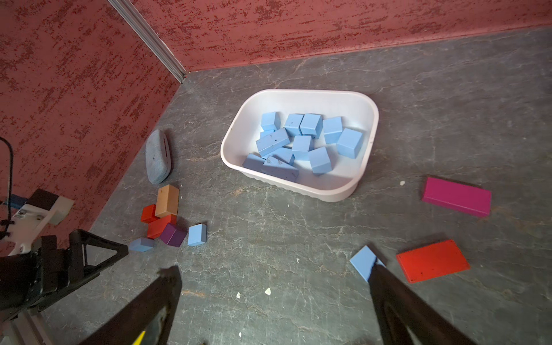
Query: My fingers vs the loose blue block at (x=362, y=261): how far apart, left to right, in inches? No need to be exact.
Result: 4 in to the right
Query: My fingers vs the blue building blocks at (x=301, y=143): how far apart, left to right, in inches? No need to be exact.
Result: 2 in to the right
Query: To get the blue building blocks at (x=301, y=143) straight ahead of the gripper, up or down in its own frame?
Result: down
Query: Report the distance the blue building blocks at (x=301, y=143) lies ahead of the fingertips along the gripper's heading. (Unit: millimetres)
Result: 252 mm
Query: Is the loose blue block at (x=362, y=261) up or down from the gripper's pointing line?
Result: down
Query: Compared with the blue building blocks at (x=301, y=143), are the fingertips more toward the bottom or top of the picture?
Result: bottom
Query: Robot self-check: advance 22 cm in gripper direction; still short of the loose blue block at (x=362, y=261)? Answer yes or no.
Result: no
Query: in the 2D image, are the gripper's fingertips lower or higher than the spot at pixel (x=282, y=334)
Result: higher
